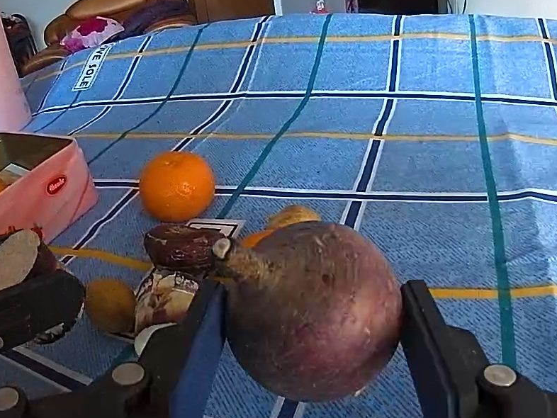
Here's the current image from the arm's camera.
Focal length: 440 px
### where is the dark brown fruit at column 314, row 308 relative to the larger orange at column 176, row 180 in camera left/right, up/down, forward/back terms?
right 3.1 inches / down 1.1 inches / back 5.8 inches

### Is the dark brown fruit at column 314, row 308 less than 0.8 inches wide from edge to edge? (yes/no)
no

